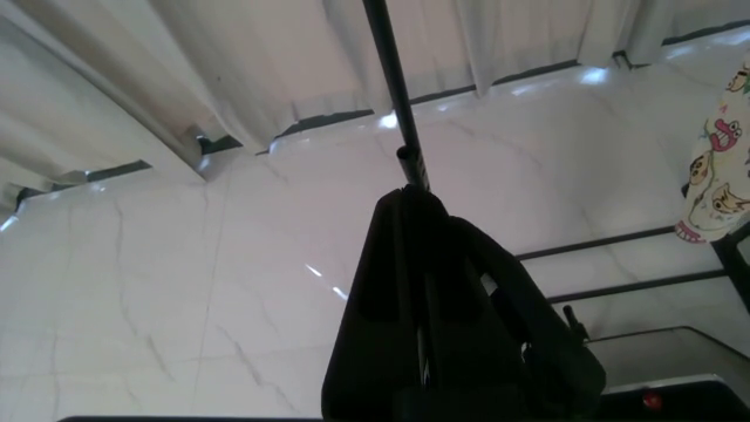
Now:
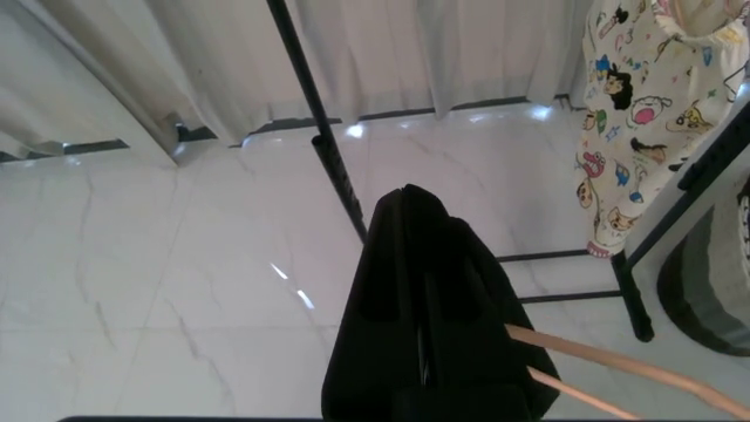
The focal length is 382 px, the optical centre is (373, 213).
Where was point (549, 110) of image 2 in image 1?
[604, 72]
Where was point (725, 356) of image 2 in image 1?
out of view
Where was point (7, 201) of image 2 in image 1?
[40, 237]
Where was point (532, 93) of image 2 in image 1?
[584, 54]
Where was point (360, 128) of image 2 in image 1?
[394, 117]
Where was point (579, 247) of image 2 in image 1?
[665, 224]
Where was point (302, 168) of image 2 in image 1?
[339, 168]
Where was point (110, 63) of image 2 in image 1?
[123, 83]
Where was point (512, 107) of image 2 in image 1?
[560, 73]
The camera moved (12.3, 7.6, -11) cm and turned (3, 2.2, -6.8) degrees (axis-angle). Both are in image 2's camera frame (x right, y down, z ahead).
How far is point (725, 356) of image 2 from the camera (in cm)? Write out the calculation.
Same point in image 1: out of view, so can't triangulate
Depth ≈ 100.0 cm
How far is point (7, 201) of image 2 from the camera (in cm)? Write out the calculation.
Same point in image 1: (40, 237)
Lens distortion: too large to triangulate
Depth ≈ 184.8 cm
